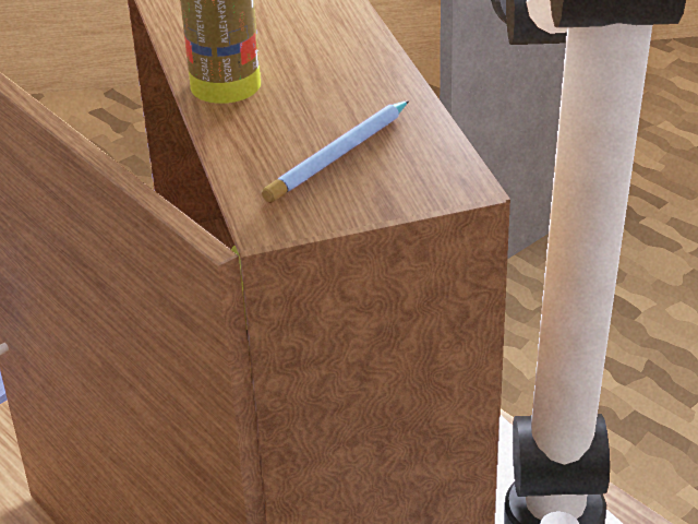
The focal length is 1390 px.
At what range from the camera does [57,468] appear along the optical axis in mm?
1176

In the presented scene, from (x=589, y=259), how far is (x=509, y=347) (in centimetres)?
188.9

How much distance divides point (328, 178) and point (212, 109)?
112 mm

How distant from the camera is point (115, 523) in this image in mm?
1108

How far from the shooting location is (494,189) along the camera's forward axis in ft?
2.638

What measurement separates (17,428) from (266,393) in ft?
1.552

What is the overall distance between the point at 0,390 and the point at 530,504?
99.2 cm

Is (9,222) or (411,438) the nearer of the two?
(411,438)

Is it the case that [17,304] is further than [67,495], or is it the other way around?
[67,495]

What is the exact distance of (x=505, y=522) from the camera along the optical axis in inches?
48.01

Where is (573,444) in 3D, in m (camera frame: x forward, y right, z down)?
(1.132, 0.182, 0.149)

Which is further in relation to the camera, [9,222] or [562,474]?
[562,474]

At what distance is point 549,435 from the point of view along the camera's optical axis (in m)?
1.129

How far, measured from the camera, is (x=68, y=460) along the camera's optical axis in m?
1.139

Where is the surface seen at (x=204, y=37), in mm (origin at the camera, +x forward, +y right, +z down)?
(864, -90, -139)

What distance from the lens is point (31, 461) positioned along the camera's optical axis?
1233 millimetres

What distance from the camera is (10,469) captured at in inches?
51.86

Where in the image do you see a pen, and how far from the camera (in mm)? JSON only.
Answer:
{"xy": [332, 152], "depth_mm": 826}
